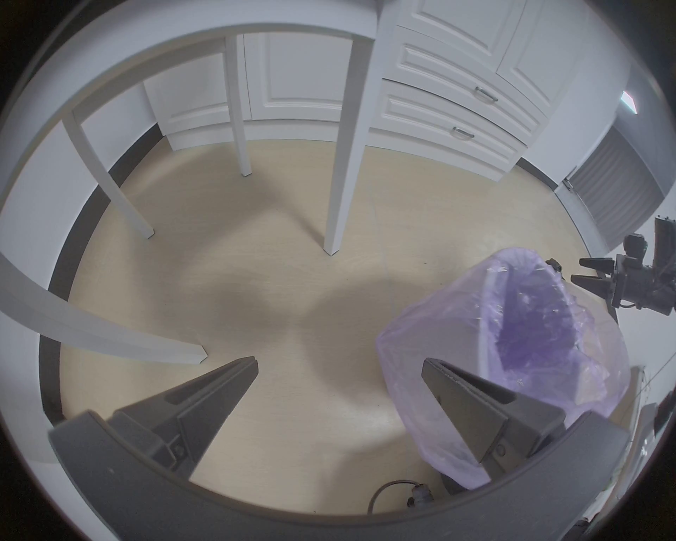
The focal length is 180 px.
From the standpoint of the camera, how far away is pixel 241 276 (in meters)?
0.34

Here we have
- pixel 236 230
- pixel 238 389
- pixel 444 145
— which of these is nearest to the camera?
pixel 238 389

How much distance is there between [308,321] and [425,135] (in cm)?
77.8

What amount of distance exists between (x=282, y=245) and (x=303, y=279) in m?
0.09

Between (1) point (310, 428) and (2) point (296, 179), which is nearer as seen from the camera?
(1) point (310, 428)

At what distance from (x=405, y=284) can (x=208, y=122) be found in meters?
0.84

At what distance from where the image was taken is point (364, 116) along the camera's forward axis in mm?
148

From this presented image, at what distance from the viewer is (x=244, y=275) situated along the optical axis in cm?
34.4

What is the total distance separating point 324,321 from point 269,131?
688 mm

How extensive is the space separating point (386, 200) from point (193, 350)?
563 mm

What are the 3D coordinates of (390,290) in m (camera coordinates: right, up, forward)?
(0.110, -0.041, 0.372)

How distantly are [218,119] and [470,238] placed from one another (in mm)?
943

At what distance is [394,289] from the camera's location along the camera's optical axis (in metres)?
0.38

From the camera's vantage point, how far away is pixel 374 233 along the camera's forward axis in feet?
1.42

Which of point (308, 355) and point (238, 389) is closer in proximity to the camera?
point (238, 389)

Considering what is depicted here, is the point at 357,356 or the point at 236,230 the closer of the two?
the point at 357,356

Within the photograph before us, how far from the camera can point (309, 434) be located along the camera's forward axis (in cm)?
23.7

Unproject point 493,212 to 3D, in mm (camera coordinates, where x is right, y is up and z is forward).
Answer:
(638, 241, 583)

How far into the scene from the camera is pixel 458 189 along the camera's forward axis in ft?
1.96

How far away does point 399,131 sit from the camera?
22.19 inches

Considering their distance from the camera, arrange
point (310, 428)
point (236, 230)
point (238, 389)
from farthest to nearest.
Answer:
point (236, 230), point (310, 428), point (238, 389)

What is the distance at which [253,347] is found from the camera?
0.950ft

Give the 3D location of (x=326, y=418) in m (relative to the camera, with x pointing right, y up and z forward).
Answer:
(-0.019, -0.246, 0.253)
